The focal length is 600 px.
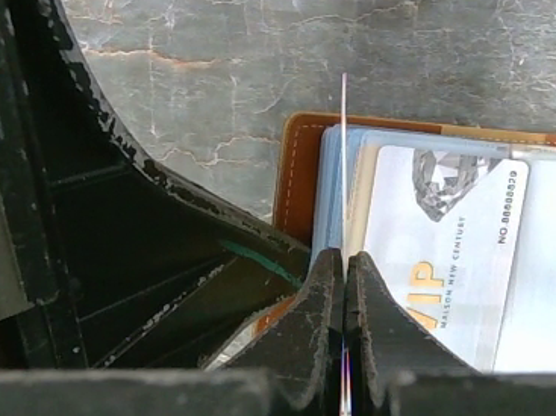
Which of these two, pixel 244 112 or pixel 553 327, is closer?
pixel 553 327

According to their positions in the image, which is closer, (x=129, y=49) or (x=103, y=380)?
(x=103, y=380)

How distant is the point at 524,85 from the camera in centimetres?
20.0

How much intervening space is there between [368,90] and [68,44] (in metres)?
0.147

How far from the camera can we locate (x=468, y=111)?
0.209m

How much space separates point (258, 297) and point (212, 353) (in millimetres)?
20

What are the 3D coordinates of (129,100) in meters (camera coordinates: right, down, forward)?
(-0.064, -0.047, 0.270)

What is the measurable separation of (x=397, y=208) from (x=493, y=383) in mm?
152

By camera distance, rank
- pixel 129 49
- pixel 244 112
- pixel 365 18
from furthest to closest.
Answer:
pixel 129 49 → pixel 244 112 → pixel 365 18

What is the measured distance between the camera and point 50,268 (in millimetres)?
99

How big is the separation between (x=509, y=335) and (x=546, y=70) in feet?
0.304

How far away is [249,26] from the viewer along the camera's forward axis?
244mm

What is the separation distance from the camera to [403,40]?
21.8 cm

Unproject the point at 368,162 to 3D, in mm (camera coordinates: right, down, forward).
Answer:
(27, -14, 176)

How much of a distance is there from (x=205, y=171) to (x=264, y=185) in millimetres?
28

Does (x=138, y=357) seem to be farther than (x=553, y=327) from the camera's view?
No

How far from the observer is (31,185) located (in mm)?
92

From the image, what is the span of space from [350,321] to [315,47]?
15.6 centimetres

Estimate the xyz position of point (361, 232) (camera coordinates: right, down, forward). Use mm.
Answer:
(26, 7, 181)

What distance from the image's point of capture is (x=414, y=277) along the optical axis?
189 mm

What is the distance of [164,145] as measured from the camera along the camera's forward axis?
0.264 m

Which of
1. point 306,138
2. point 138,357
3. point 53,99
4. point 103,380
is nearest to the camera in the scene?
point 103,380

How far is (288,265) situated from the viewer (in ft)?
0.572
